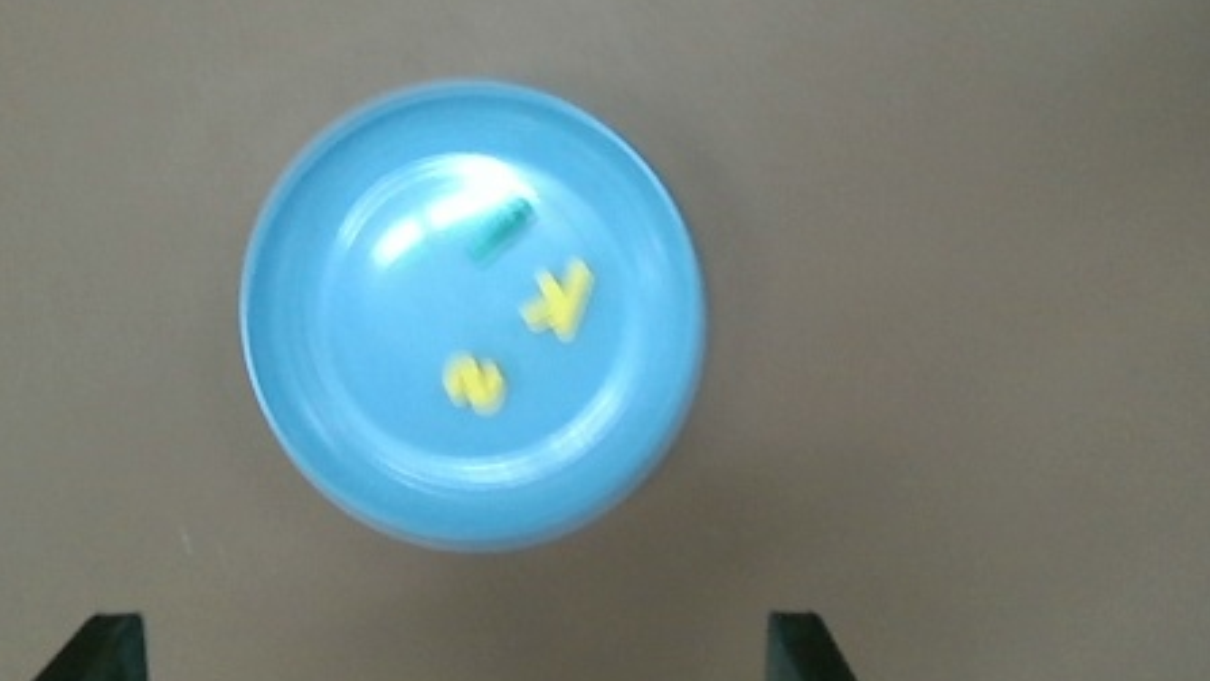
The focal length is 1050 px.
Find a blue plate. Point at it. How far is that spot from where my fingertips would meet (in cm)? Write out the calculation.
Where the fingertips would meet: at (460, 637), depth ≈ 16.4 cm
Blue plate: at (473, 297), depth ≈ 46.6 cm
Forward = object depth − fingertip depth = 46.6 − 16.4 = 30.2 cm
Right of the fingertips ≈ -1.3 cm
Down from the fingertips ≈ -3.7 cm
Straight-line distance = √(forward² + right² + down²) = √(30.2² + (-1.3)² + (-3.7)²) = 30.5 cm
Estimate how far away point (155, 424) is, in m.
0.476
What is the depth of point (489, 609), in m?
0.472
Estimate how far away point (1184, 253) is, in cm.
46.7
